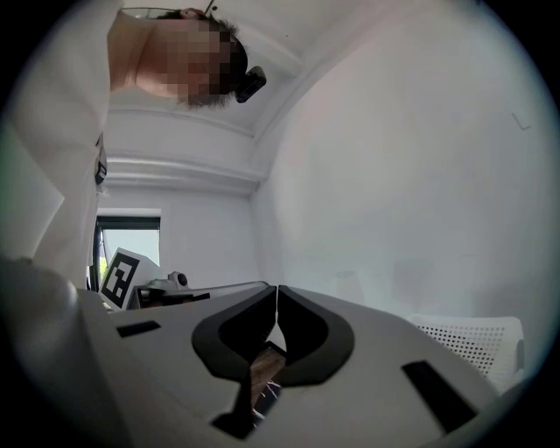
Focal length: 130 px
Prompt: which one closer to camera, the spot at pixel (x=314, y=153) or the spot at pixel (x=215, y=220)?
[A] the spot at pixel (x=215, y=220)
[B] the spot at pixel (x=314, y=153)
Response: B

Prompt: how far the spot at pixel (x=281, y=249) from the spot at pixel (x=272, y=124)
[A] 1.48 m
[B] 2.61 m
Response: A

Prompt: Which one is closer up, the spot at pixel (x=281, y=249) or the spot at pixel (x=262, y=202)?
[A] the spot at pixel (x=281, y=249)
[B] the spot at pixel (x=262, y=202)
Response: A

